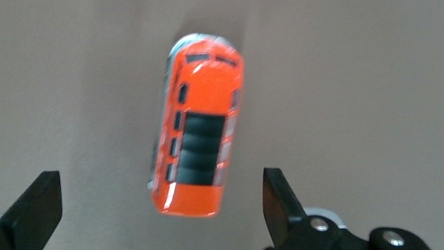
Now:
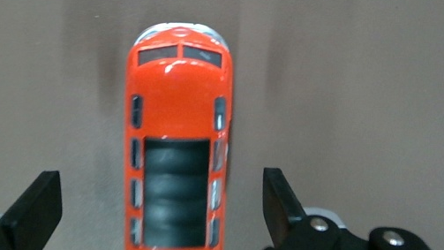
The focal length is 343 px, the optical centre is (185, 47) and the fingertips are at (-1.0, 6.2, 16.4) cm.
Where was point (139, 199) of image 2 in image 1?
[175, 151]
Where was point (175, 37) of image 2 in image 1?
[208, 47]
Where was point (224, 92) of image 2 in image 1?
[238, 86]
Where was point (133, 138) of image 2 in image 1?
[177, 110]
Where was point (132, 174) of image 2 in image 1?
[173, 134]
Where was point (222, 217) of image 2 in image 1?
[224, 168]
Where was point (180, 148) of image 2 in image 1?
[207, 119]
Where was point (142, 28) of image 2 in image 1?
[178, 36]
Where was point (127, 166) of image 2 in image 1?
[170, 128]
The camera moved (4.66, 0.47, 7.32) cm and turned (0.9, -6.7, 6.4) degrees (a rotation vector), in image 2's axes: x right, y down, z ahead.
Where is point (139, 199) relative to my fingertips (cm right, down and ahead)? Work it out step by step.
Same point in image 1: (175, 151)
Lens distortion: small
Corrected for the turn = (175, 151) rotated by (-0.9, 6.7, -6.4) degrees = (227, 156)
Shift in x = 227 - 139 = 88 px
Pixels from centre = 227 - 185 = 42 px
Depth = (focal length * move right - pixels from centre * move ahead) / shift = (343 * 4.66 - 42 * 7.32) / 88 = (1598.38 - 307.44) / 88 = 1290.94 / 88 = 14.7 cm
Right of the camera = (x - centre x) * depth / focal length = (139 - 185) * 14.7 / 343 = -2.0 cm
Down from the camera = (y - centre y) * depth / focal length = (199 - 47) * 14.7 / 343 = 6.5 cm
From the fingertips = (right, down, depth) - fingertips = (-2.0, 6.5, 14.7) - (-1.0, 6.2, 16.4) = (-1.0, 0.3, -1.7) cm
Between the fingers? yes
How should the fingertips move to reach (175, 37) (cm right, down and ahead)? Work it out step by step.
Same point in image 1: (208, 47)
Lens distortion: small
Corrected for the turn = (208, 47) rotated by (-0.9, 6.7, -6.4) degrees = (249, 48)
Shift in x = 249 - 175 = 74 px
Pixels from centre = 249 - 185 = 64 px
Depth = (focal length * move right - pixels from centre * move ahead) / shift = (343 * 4.66 - 64 * 7.32) / 74 = (1598.38 - 468.48) / 74 = 1129.9 / 74 = 15.3 cm
Right of the camera = (x - centre x) * depth / focal length = (175 - 185) * 15.3 / 343 = -0.4 cm
Down from the camera = (y - centre y) * depth / focal length = (37 - 47) * 15.3 / 343 = -0.4 cm
From the fingertips = (right, down, depth) - fingertips = (-0.4, -0.4, 15.3) - (-1.0, 6.2, 16.4) = (0.6, -6.6, -1.1) cm
Between the fingers? no
